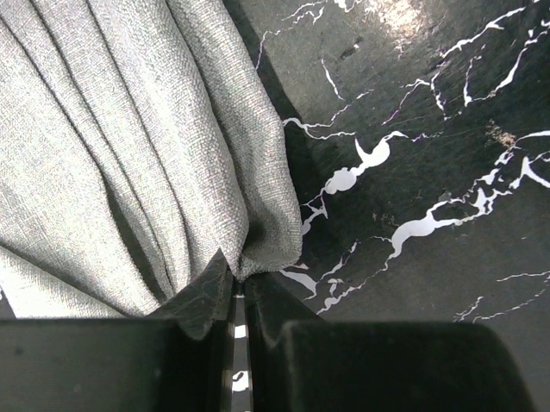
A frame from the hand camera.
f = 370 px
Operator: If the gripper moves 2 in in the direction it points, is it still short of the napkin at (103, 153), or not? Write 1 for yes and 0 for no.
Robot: 0
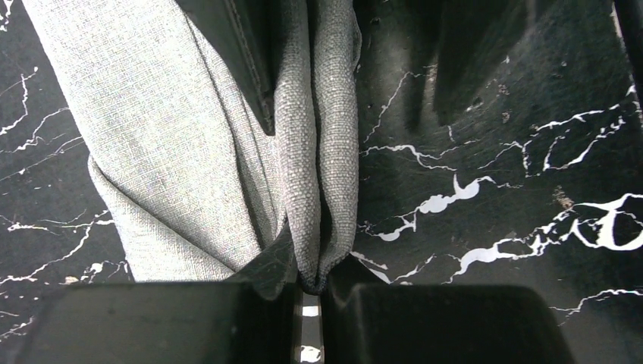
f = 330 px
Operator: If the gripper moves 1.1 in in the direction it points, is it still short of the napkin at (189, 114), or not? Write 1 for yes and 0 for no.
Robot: 1
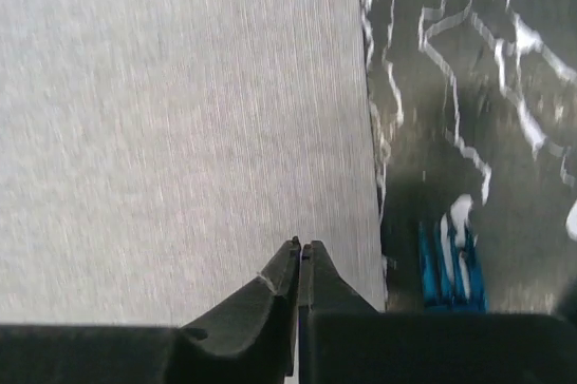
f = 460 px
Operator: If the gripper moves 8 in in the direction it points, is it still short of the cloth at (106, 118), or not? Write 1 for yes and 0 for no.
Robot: 0
